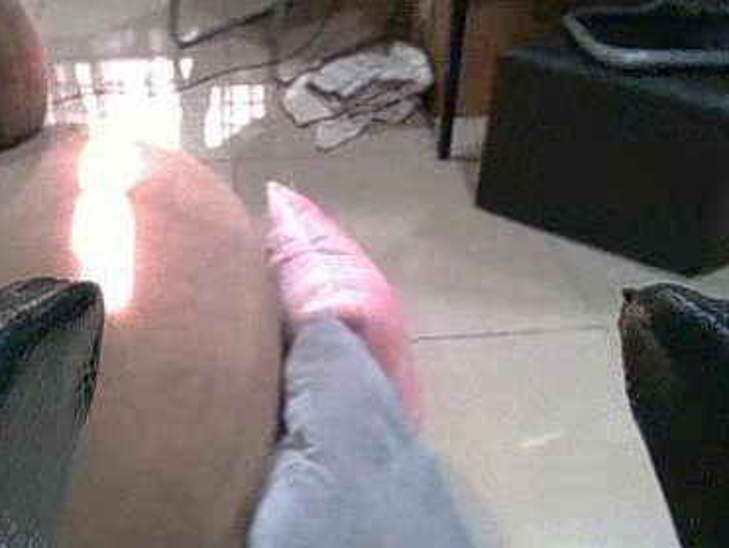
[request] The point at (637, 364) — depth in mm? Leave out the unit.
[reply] 109
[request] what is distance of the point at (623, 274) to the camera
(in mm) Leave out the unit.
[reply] 1357
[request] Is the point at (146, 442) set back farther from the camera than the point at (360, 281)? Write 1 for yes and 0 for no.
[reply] 0
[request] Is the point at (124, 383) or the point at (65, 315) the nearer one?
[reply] point at (65, 315)
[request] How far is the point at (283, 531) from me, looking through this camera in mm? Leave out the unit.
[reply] 569
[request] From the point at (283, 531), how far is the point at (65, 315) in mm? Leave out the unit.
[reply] 509
